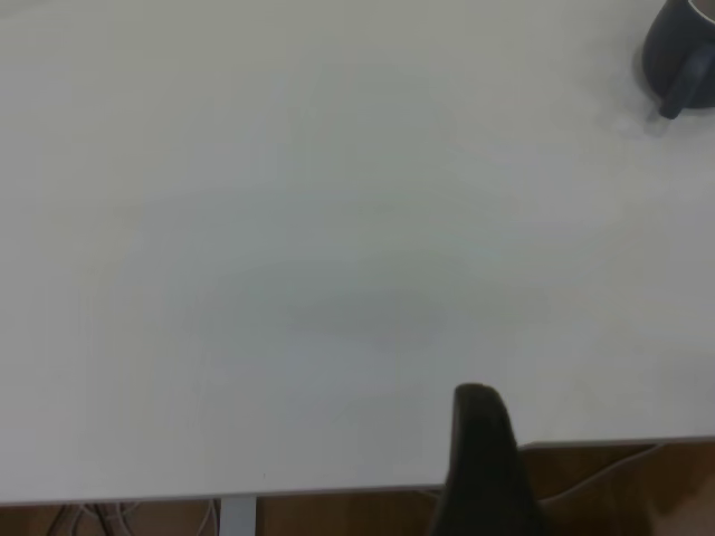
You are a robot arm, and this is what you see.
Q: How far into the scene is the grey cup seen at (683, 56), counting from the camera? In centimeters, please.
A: Somewhere near 52.1 centimeters.
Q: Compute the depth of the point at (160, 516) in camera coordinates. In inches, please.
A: Close to 44.6 inches.
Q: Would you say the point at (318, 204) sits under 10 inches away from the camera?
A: No.
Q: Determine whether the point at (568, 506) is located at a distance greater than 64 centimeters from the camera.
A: Yes.
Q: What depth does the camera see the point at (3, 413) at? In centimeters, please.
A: It's about 47.4 centimeters away.
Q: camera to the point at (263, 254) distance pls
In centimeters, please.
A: It's roughly 52.0 centimeters from the lens.
